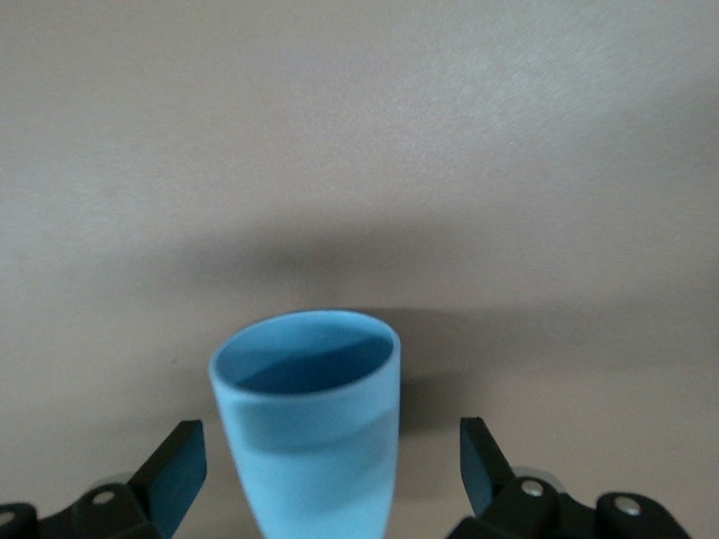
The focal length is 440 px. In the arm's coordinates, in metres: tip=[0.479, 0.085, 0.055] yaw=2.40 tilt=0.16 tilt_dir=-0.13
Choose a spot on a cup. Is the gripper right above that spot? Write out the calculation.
Cup: at (306, 382)
Spot straight below the gripper: (333, 429)
Offset right in the image ≈ -0.022 m
Offset up in the image ≈ -0.003 m
Image right, in the arm's axes = (cos(yaw), sin(yaw)) = (cos(2.40), sin(2.40)) = (-0.737, 0.675)
Image up, in the arm's axes = (-sin(yaw), cos(yaw)) = (-0.675, -0.737)
Move = offset right * image right + offset up * image up = -0.022 * (-0.737, 0.675) + (-0.003) * (-0.675, -0.737) = (0.018, -0.013) m
New position = tip + move = (0.479, 0.085) + (0.018, -0.013) = (0.497, 0.072) m
Distance to move = sqrt(0.018^2 + (-0.013)^2) = 0.022 m
Lined up (within 0.02 m)? 0.022 >= 0.02, so no
